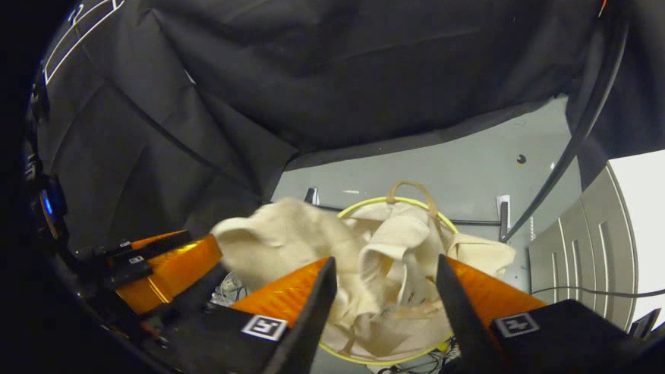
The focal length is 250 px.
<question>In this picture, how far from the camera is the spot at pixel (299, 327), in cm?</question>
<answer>8.6 centimeters</answer>
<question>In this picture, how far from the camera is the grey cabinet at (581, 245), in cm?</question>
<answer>26.8 centimeters</answer>
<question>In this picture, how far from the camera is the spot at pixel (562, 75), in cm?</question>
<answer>55.2 centimeters</answer>
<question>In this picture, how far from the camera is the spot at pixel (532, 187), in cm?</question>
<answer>68.7 centimeters</answer>
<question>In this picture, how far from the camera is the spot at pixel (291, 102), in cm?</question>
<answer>89.6 centimeters</answer>
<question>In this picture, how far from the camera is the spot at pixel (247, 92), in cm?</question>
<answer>85.3 centimeters</answer>
